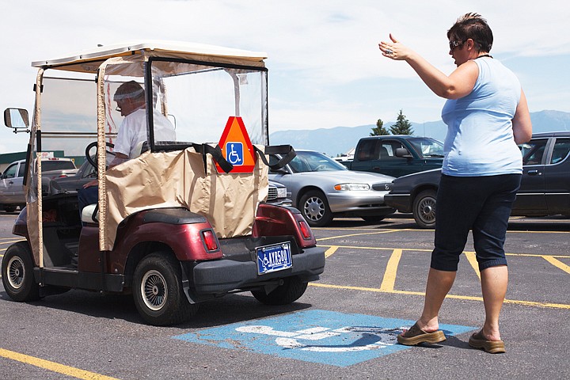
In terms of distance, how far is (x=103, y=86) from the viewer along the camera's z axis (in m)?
6.61

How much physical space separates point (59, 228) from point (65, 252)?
251mm

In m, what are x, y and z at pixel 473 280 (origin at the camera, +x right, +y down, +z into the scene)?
(1.92, 0.92, 8.27)

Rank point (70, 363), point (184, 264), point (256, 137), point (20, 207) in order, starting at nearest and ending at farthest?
1. point (70, 363)
2. point (184, 264)
3. point (256, 137)
4. point (20, 207)

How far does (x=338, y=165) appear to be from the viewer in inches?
691

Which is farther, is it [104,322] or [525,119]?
[104,322]

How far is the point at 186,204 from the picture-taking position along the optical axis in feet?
21.3

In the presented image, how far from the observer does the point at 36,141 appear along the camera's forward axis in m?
7.45

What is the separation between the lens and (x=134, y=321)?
6.56 meters

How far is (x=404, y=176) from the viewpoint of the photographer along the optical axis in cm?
1499

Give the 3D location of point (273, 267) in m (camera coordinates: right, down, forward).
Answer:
(-0.09, 0.62, 6.44)

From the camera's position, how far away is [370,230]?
14625mm

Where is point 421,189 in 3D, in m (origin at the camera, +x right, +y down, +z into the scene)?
(2.50, -0.01, 14.85)

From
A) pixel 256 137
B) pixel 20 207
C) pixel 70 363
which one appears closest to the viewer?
pixel 70 363

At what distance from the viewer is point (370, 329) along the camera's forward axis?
596 cm

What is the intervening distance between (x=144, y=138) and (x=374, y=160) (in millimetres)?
12464

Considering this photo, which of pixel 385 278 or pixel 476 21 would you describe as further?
pixel 385 278

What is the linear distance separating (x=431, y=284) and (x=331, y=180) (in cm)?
1072

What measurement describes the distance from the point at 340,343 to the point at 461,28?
2.23m

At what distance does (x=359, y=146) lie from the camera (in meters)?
18.8

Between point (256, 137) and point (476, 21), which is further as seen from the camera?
point (256, 137)

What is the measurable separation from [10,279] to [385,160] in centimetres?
1186

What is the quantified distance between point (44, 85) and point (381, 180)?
31.6 ft
